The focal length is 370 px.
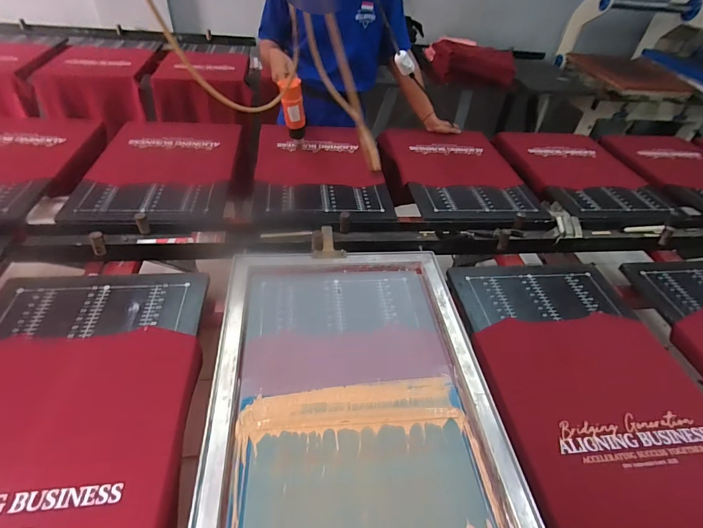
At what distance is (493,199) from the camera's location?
3.642 feet

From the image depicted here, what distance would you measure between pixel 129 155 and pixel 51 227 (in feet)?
1.138

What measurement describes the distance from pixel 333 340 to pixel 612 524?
0.706 m

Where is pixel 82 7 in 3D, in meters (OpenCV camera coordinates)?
(-1.341, -1.277, 1.868)

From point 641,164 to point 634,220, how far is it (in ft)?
1.567

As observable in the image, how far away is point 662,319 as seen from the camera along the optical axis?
2.800ft

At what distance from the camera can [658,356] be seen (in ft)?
2.450

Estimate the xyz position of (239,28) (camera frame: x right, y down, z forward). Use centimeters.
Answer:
(-59.7, -125.6, 199.5)

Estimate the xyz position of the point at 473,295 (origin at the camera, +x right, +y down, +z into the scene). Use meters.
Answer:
(0.272, 0.070, 0.833)

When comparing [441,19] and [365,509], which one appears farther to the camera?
[441,19]

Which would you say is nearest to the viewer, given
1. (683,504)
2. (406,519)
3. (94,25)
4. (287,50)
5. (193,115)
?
(406,519)

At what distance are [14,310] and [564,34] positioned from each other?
108.32 inches

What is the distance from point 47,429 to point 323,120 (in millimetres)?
1162

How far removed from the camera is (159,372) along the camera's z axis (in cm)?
64.2

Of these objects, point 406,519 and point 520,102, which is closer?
point 406,519

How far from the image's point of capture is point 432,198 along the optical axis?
1.109 meters

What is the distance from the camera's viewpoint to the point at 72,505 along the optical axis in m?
0.497

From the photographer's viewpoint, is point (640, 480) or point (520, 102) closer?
point (640, 480)

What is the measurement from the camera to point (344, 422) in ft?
1.996

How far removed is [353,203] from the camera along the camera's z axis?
1055mm

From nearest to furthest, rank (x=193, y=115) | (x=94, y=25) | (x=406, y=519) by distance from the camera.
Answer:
(x=406, y=519) → (x=193, y=115) → (x=94, y=25)

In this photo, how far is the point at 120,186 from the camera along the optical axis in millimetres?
1029

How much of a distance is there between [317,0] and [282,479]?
51.46 inches
